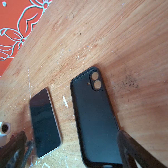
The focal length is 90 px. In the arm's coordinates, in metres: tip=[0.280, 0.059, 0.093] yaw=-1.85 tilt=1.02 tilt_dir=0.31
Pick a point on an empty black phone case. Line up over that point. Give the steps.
Empty black phone case: at (95, 119)
Spot straight below the gripper: (105, 129)
Offset right in the image: about -0.015 m
Offset up in the image: about 0.013 m
Image right, in the arm's axes = (cos(yaw), sin(yaw)) = (cos(-1.85), sin(-1.85)) = (-0.276, -0.961)
Image up, in the arm's axes = (-sin(yaw), cos(yaw)) = (0.961, -0.276)
Move = offset right * image right + offset up * image up = -0.015 * (-0.276, -0.961) + 0.013 * (0.961, -0.276) = (0.017, 0.011) m
New position = tip + move = (0.280, 0.059) + (0.017, 0.011) = (0.297, 0.070) m
Length of the move = sqrt(0.017^2 + 0.011^2) = 0.02025 m
Lined up already (within 0.02 m)? 0.02025 >= 0.02, so no
